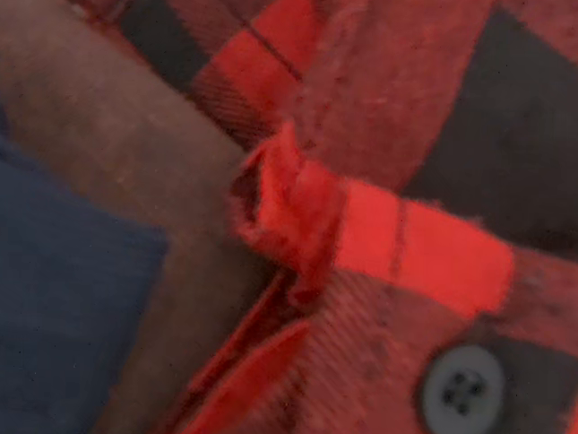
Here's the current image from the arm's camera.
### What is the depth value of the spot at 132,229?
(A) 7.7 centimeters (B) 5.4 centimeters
A

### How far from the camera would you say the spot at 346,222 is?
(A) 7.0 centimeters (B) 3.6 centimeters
A

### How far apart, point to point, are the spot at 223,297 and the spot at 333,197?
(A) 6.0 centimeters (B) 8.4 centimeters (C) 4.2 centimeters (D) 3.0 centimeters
D

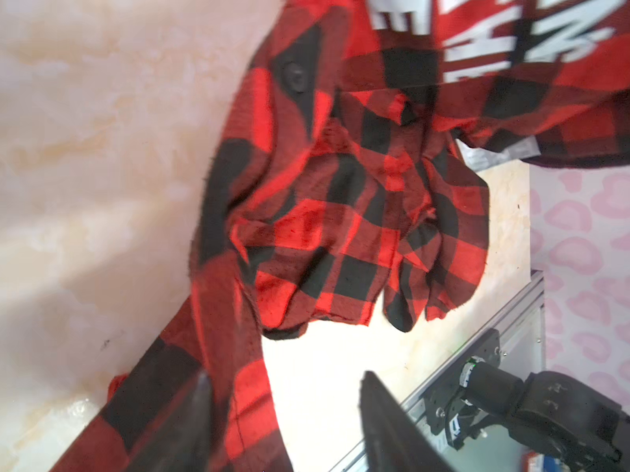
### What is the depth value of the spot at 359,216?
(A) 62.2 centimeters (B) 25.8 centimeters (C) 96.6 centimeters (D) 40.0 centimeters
B

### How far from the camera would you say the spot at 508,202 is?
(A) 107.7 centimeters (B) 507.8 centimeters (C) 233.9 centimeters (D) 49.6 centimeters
D

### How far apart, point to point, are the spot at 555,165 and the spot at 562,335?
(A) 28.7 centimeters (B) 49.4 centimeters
B

